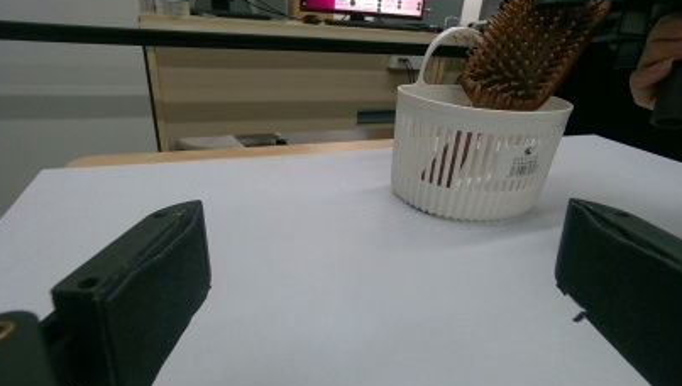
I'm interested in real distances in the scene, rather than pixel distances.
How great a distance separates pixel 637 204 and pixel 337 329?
1.228 ft

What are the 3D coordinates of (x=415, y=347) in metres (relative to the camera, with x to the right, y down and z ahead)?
(0.040, 0.084, 0.198)

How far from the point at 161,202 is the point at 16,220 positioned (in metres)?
0.10

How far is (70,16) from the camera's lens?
1074mm

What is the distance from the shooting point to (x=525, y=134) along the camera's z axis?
29.0cm

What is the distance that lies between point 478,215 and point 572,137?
416 mm

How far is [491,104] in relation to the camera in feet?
1.10

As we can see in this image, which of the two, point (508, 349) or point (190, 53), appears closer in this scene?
point (508, 349)

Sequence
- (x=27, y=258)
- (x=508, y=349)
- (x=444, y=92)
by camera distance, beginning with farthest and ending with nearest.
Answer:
(x=444, y=92), (x=27, y=258), (x=508, y=349)

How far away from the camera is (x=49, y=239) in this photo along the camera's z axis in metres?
0.26

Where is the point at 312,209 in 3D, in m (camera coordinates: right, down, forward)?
(-0.026, 0.015, 0.332)

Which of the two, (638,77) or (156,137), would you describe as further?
(156,137)

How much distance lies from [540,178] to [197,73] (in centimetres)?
126.5

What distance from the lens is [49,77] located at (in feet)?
3.72

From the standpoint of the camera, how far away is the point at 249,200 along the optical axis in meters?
0.34

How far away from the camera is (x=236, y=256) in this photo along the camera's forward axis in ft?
0.85

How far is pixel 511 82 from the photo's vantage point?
1.070 feet

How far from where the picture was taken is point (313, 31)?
4.419 feet

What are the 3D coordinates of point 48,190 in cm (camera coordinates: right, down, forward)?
(-26.3, -0.2, 32.8)

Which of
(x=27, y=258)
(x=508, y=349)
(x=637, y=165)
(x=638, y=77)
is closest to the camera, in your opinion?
(x=508, y=349)

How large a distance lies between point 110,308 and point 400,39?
1491mm

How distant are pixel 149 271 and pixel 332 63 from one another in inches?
59.01

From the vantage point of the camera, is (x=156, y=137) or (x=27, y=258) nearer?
(x=27, y=258)
